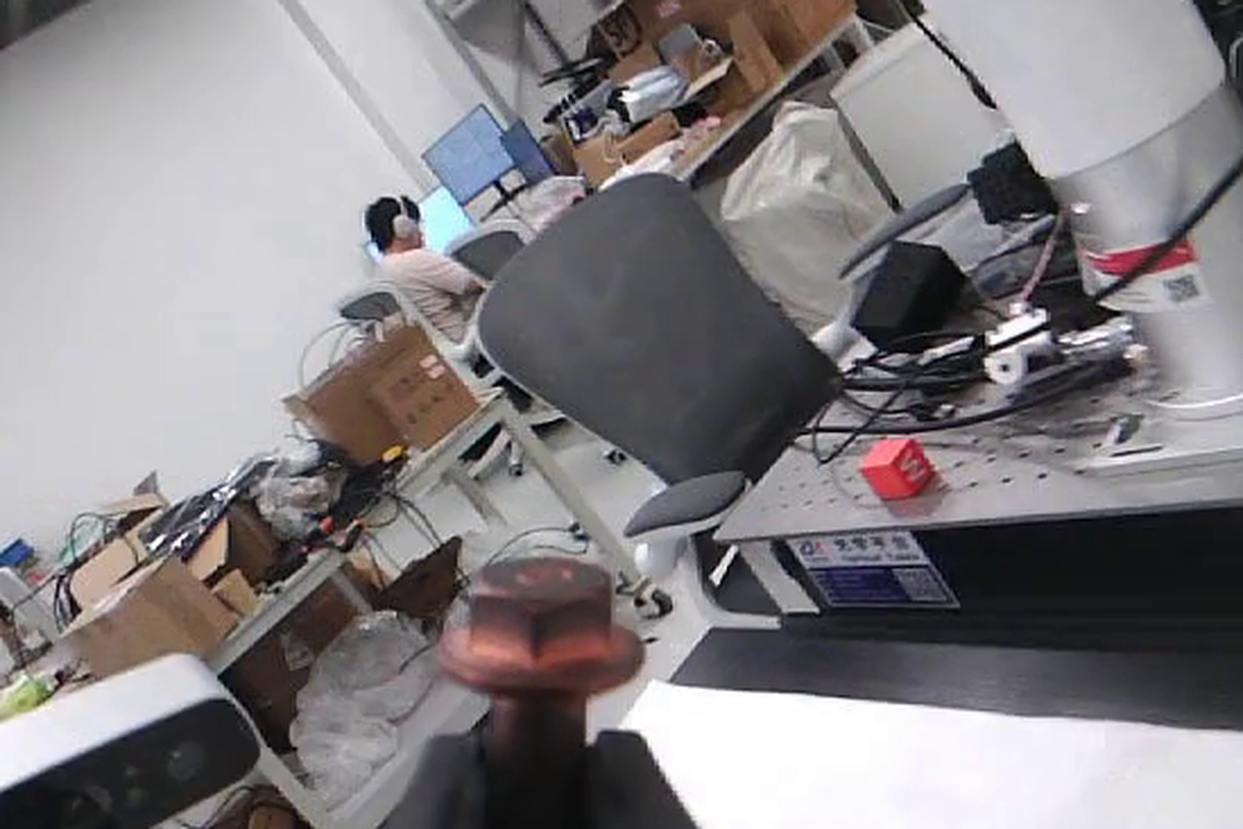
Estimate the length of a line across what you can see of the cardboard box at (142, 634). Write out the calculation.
True span ≈ 28.1 cm
Endpoints: (93, 673), (206, 586)
Apparent span = √((206 − 93)² + (673 − 586)²) = 143 px
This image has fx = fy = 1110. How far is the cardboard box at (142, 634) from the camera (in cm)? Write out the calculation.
Distance = focal length × true span / apparent span = 1110 × 28.1 / 143 = 218.1 cm
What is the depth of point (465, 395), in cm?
262.4
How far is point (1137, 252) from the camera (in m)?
0.583
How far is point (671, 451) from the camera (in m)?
1.664
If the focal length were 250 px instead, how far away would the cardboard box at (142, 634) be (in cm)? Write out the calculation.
Distance = focal length × true span / apparent span = 250 × 28.1 / 143 = 49.1 cm
